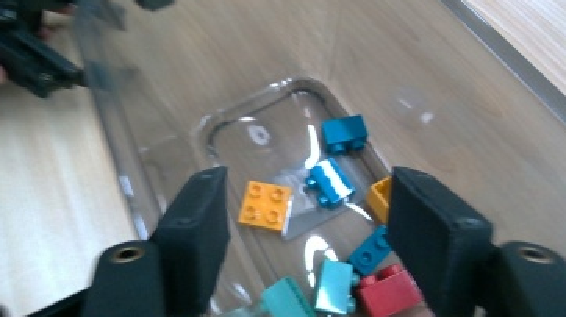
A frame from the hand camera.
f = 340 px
Edge to edge, how wide is the yellow brick @ (263, 211)?
=> 3.1 cm
What's the spatial distance between the blue brick @ (374, 249) and the yellow brick @ (263, 211)?
=> 7.8 cm
the depth at the blue brick @ (374, 249)?
=> 21.3 cm
